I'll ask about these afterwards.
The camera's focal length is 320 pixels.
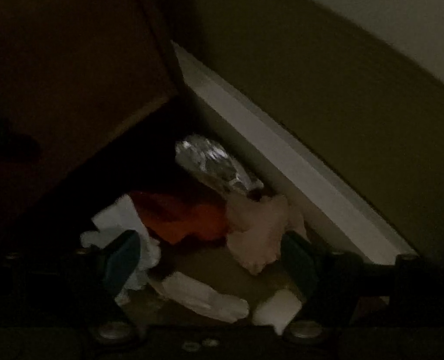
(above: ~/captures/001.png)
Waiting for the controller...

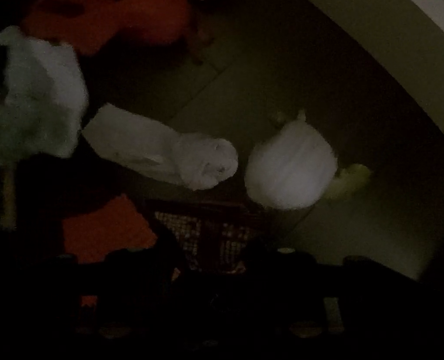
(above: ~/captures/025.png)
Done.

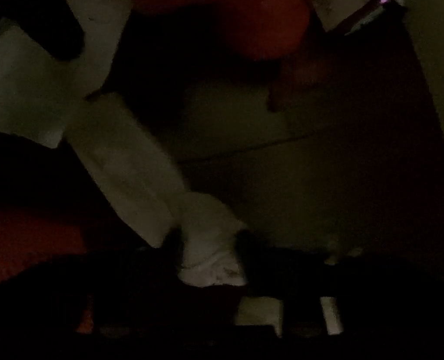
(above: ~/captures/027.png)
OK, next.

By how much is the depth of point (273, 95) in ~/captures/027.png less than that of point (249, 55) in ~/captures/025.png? 8.9 cm
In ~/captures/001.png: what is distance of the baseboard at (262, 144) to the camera 48.8 cm
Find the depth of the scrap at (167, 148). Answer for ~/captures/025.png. 27.7 cm
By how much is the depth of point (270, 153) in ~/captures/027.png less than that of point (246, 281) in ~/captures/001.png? 31.0 cm
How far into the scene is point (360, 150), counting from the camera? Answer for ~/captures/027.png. 17.4 cm
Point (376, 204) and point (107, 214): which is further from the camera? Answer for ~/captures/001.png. point (107, 214)
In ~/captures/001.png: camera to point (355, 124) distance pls 32.4 cm
